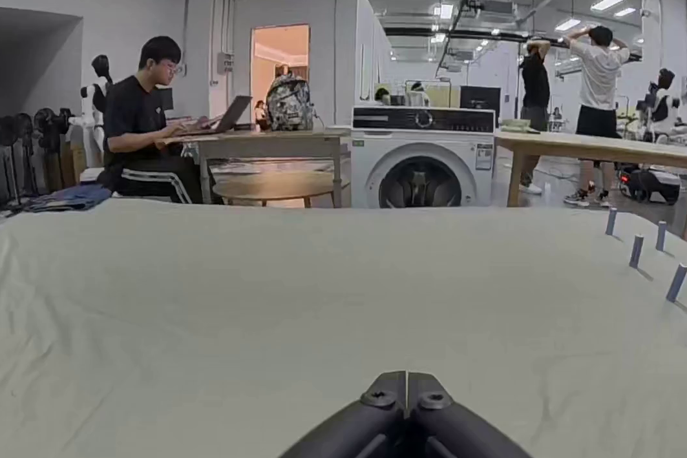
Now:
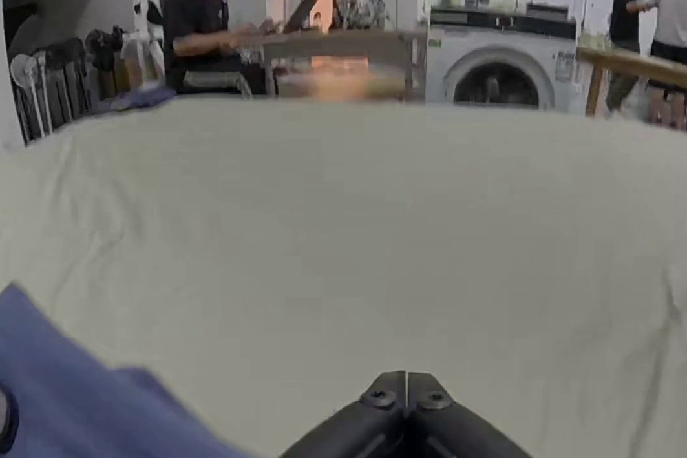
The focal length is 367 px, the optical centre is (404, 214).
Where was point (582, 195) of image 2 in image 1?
[476, 302]
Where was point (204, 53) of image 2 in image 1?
[141, 149]
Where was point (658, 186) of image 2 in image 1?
[560, 279]
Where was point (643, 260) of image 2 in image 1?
[527, 367]
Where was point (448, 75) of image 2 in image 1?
[373, 172]
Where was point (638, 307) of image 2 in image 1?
[513, 418]
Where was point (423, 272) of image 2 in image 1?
[305, 396]
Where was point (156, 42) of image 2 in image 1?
[100, 128]
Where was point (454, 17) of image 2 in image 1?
[376, 117]
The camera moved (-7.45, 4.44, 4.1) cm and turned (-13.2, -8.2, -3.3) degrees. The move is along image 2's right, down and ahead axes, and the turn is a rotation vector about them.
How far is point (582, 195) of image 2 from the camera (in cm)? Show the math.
Match in image 1: (476, 302)
Lens distortion: too large to triangulate
Estimated depth ~ 48.3 cm
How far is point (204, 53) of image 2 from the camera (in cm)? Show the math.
Match in image 1: (141, 149)
Lens distortion: too large to triangulate
Estimated depth ~ 152.5 cm
